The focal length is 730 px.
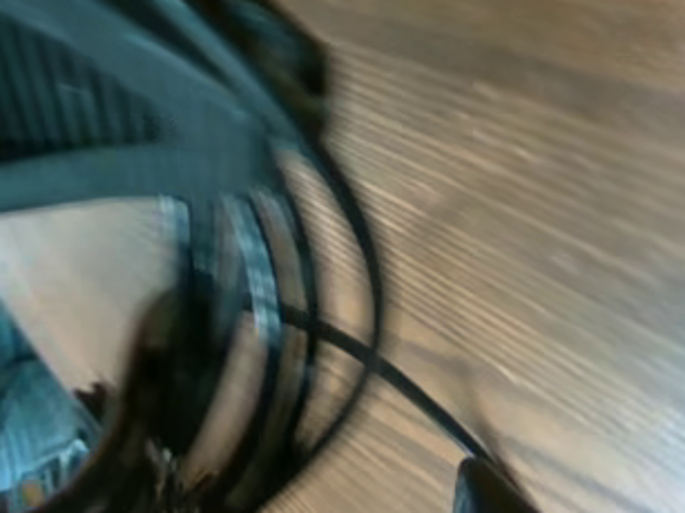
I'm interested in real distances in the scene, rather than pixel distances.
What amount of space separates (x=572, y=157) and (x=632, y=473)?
0.081 meters

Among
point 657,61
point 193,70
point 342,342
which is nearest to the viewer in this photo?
point 193,70

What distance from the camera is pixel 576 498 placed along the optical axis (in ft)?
0.661

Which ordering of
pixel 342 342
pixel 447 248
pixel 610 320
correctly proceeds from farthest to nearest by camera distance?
pixel 342 342 > pixel 447 248 > pixel 610 320

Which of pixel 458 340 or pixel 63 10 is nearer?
pixel 63 10

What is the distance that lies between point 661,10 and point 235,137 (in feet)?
0.340

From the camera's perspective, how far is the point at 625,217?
6.62 inches

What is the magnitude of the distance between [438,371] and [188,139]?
151 mm

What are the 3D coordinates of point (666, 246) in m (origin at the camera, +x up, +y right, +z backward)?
(0.002, 0.072, -0.163)

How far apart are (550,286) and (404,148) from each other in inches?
2.35

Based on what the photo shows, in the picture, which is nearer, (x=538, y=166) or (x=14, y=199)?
(x=14, y=199)

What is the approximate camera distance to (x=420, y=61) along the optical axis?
0.666 ft

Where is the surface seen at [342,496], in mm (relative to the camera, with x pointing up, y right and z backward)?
(-95, 0, -292)

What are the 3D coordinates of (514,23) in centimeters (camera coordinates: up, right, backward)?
(5.7, 4.2, -17.7)

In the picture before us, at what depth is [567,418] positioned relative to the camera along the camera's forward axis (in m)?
0.196

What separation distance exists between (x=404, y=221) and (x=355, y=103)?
0.133 ft

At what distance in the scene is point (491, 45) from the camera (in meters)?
0.184

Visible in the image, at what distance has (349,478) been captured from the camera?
28.6 centimetres

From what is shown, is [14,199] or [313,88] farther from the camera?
[14,199]

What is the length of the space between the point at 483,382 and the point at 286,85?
14.6cm

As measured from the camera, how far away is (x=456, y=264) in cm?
21.3

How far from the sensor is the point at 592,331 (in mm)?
183

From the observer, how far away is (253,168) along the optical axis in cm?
9.7
